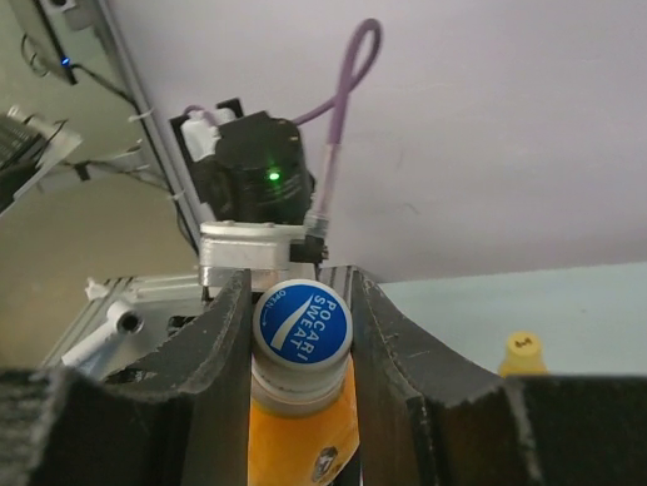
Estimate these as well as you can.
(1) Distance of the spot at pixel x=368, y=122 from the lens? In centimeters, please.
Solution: 79.3 cm.
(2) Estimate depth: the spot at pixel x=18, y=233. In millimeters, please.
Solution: 1219 mm.
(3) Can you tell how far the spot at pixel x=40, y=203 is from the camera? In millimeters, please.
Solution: 1134 mm.
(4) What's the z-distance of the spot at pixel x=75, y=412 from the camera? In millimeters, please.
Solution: 38 mm.
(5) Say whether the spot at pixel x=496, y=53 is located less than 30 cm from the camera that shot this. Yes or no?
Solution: No.
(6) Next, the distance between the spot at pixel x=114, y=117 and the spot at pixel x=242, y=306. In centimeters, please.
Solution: 82.2 cm.
